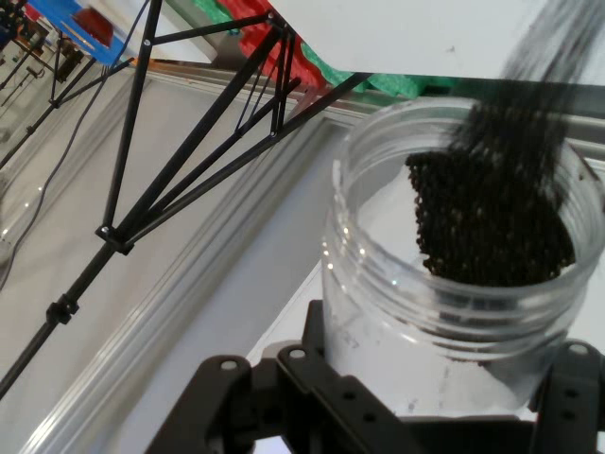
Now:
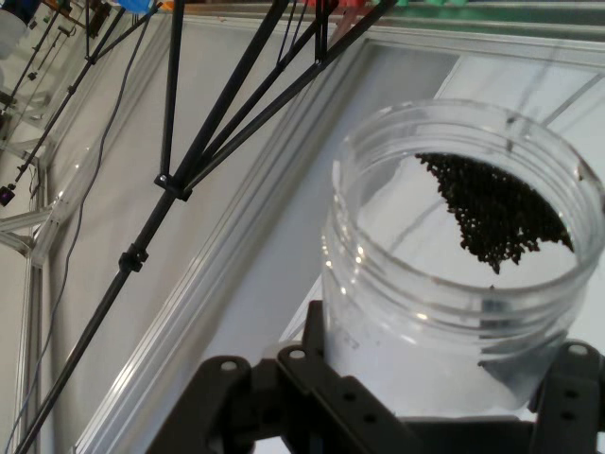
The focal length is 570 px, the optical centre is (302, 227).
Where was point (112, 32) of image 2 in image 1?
[80, 79]
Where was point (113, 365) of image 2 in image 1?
[30, 420]
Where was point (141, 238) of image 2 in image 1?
[74, 289]
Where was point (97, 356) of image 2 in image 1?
[14, 408]
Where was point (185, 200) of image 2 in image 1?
[125, 253]
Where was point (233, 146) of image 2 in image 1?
[181, 205]
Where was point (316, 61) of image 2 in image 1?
[271, 133]
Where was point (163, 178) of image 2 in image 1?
[105, 229]
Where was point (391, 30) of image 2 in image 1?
[347, 113]
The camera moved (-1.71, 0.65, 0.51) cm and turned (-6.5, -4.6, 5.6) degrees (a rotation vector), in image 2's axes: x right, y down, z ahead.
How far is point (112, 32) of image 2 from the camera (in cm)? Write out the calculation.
Same point in image 1: (80, 79)
Lens distortion: small
Corrected for the turn = (80, 79) rotated by (6.5, 4.6, -5.6) degrees = (108, 34)
Shift in x = 108 - 112 = -4 px, too small to triangulate
Estimated depth ≈ 348.7 cm
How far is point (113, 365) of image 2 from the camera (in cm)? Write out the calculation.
Same point in image 1: (30, 420)
Lens distortion: small
Corrected for the turn = (30, 420) rotated by (6.5, 4.6, -5.6) degrees = (107, 367)
Shift in x = 107 - 113 = -6 px, too small to triangulate
Estimated depth ≈ 158.7 cm
